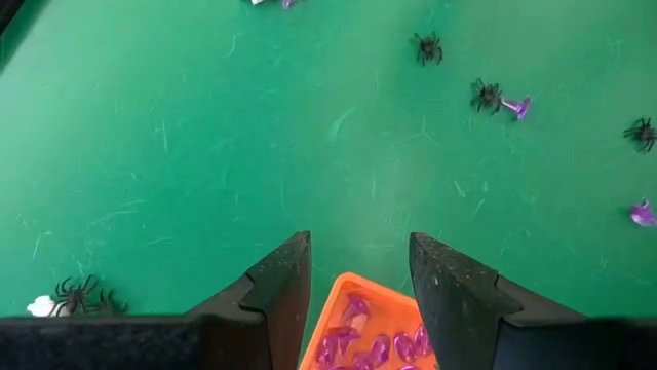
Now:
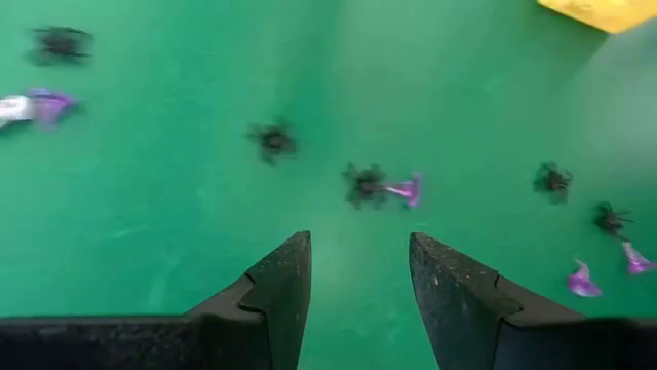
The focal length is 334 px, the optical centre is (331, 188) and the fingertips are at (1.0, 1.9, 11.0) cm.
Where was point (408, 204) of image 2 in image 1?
[516, 117]
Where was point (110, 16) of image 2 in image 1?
out of view
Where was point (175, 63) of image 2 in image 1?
out of view
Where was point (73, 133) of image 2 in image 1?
[300, 14]
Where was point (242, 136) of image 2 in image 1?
[409, 40]
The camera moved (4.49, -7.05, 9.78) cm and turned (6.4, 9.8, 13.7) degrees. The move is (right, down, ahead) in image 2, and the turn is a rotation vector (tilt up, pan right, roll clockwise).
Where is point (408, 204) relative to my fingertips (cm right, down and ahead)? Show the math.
Same point in image 1: (516, 117)
Lens distortion: small
Corrected for the turn = (516, 117) rotated by (-6.4, -9.8, -13.7) degrees = (429, 127)
Disparity in y = 127 - 204 = -77 px
Pixels from centre = 127 - 188 = -61 px
Depth = (focal length × move down - pixels from centre × move ahead) / disparity = (334 × (-7.05) - (-61) × 9.78) / (-77) = (-2354.7 - (-596.58)) / (-77) = -1758.12 / (-77) = 22.8 cm
Right of the camera = (x - centre x) × depth / focal length = (408 - 331) × 22.8 / 334 = 5.3 cm
Down from the camera = (y - centre y) × depth / focal length = (204 - 188) × 22.8 / 334 = 1.1 cm
From the fingertips = (right, down, depth) - fingertips = (5.3, 1.1, 22.8) - (1.0, 1.9, 11.0) = (4.3, -0.8, 11.8) cm
Between the fingers? no
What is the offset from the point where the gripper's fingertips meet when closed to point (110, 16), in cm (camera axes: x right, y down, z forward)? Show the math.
Same point in image 1: out of view, so can't triangulate
Estimated depth ≈ 21.9 cm
Right of the camera ≈ -14.7 cm
Down from the camera ≈ -11.4 cm
From the fingertips = (right, down, depth) - fingertips = (-14.7, -11.4, 21.9) - (1.0, 1.9, 11.0) = (-15.7, -13.3, 10.9) cm
Between the fingers? no
